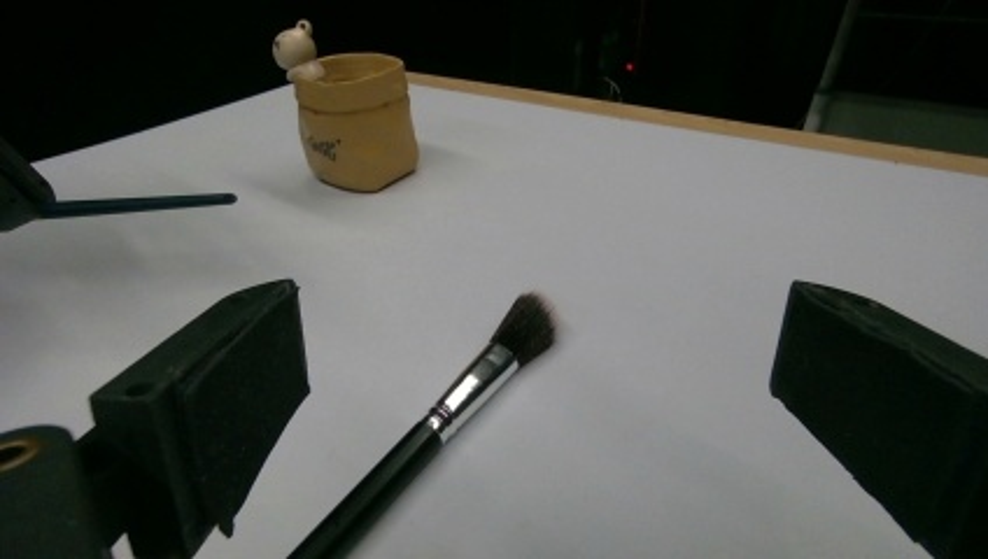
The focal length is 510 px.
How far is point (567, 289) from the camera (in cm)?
25.2
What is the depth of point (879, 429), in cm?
7.2
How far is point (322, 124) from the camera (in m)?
0.331
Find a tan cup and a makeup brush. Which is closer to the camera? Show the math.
Tan cup: at (355, 105), depth ≈ 32.0 cm
Makeup brush: at (523, 338), depth ≈ 20.7 cm
Depths: 20.7 < 32.0
Closer: makeup brush
